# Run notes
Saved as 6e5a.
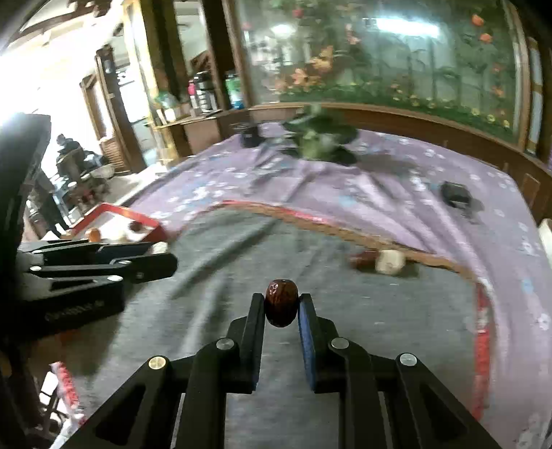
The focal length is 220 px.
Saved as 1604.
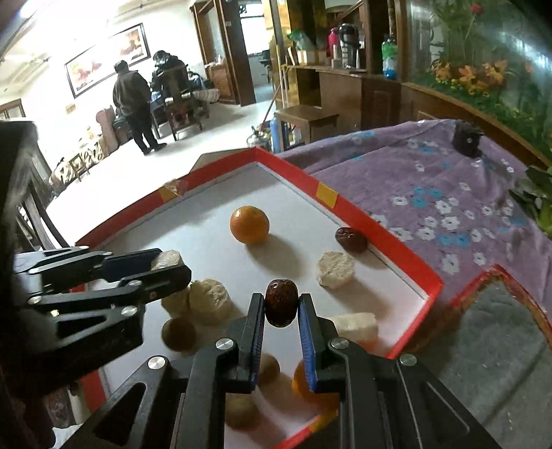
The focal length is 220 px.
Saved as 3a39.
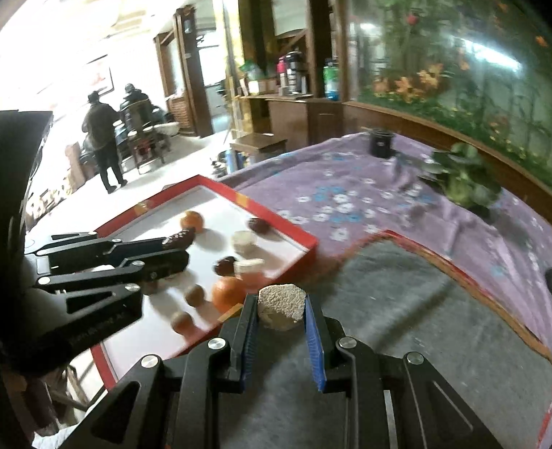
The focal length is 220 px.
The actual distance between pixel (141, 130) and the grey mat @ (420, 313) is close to 315.9 centimetres.
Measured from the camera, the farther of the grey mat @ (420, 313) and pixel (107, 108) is pixel (107, 108).
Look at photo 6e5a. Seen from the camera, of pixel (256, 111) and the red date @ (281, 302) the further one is pixel (256, 111).
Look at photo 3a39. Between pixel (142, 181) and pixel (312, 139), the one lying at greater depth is pixel (142, 181).
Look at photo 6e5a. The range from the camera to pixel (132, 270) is 11.3 centimetres.
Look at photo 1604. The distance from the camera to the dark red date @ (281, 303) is 11.1 centimetres.
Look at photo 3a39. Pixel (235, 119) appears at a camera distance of 202.9 centimetres.
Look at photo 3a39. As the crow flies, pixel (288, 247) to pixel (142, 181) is 275.4 centimetres.
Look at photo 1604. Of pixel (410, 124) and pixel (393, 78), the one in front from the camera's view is pixel (410, 124).
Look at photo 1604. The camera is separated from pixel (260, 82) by 346.9 centimetres.
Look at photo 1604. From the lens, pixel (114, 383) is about 10.1 centimetres away.
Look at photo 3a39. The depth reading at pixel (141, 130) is 233.1 centimetres.
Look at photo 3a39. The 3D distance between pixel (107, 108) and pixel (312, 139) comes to 219.2 centimetres.
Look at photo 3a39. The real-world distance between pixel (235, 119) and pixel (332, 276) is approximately 216.8 centimetres.
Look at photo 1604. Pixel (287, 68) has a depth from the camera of 159.6 centimetres.
